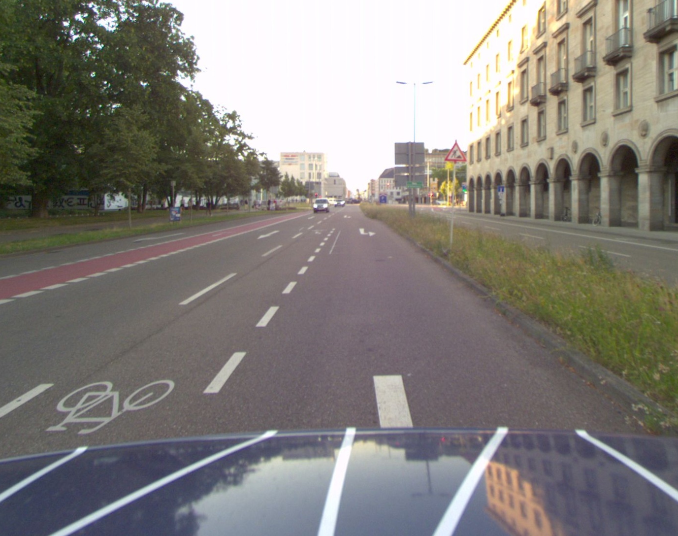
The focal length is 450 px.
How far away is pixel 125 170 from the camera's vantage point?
23826mm

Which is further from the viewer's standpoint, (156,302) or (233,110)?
(233,110)

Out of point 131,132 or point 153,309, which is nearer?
point 153,309

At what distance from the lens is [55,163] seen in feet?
79.0

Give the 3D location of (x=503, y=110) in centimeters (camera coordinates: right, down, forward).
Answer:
(1653, -1576, 4270)

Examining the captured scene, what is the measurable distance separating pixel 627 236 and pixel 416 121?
12797mm

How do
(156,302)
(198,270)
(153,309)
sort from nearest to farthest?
(153,309), (156,302), (198,270)

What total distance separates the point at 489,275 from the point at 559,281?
3.74ft

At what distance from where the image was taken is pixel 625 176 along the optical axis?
95.9ft

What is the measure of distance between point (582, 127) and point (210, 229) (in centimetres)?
2458

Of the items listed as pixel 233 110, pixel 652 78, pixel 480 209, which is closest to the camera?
pixel 652 78

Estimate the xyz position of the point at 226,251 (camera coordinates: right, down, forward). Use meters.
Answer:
(-3.77, -0.62, 15.28)

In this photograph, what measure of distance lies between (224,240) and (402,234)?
24.8 ft

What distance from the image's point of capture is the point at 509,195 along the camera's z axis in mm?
42981

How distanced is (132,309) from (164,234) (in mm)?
18025

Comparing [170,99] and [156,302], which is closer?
[156,302]

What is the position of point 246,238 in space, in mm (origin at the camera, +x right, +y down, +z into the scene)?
(-4115, -1394, 20148)

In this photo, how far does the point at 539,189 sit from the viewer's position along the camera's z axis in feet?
117

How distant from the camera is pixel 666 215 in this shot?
25.5 metres

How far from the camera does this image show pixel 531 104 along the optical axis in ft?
117

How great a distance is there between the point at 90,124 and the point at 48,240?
29.1 feet

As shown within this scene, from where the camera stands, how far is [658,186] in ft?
70.4

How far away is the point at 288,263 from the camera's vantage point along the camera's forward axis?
12.3 meters
